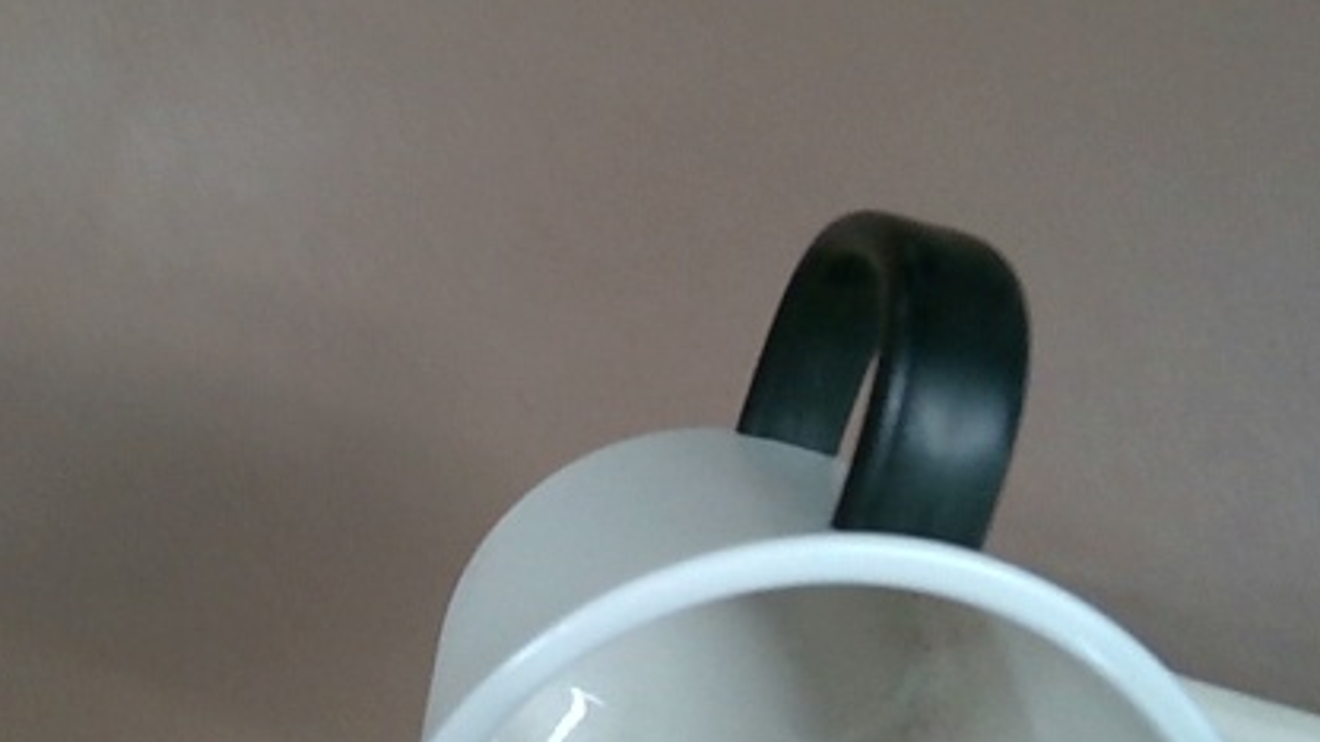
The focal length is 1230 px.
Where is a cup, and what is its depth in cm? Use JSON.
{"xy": [744, 676], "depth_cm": 19.2}
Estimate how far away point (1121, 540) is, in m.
0.401
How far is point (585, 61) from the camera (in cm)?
42.8
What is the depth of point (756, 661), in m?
0.191
